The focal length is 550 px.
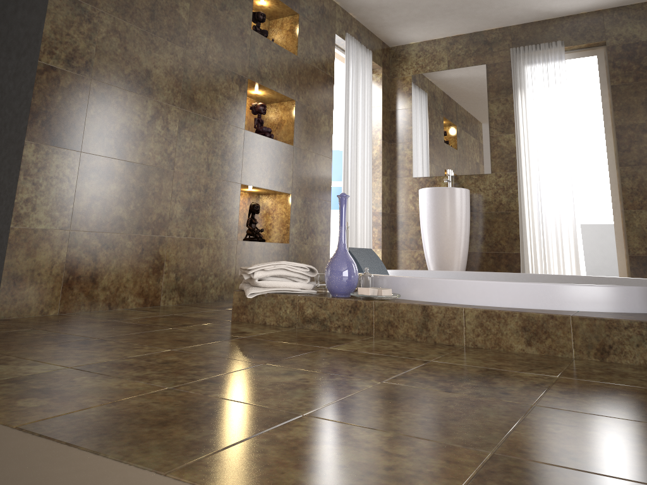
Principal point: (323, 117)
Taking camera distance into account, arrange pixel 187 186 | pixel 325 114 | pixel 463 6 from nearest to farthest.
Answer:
1. pixel 187 186
2. pixel 325 114
3. pixel 463 6

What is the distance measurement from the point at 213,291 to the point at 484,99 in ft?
10.6

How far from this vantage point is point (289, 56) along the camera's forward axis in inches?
164

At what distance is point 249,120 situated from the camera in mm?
4123

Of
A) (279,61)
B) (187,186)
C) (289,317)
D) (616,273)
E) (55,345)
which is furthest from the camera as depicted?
(616,273)

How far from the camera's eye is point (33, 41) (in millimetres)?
2453

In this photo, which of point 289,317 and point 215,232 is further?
point 215,232

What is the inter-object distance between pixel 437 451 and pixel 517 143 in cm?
446

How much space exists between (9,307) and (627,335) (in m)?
2.23

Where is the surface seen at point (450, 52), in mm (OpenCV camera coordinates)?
(1295, -660, 5555)

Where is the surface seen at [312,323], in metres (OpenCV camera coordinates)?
(-0.04, 0.80, 2.12)

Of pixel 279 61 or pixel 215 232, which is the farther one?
pixel 279 61

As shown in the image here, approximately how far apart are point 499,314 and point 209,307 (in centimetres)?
161

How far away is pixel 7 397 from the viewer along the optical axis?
104cm

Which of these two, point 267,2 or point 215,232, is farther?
point 267,2

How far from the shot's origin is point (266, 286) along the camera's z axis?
2253 mm

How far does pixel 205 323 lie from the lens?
7.22 ft

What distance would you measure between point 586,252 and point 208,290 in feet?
17.8

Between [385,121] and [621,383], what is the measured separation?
435cm

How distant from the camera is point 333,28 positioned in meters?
4.84

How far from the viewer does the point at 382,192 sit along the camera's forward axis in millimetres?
5383

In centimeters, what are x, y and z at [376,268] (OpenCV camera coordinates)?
(31, 88, 315)

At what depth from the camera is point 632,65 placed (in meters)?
4.68
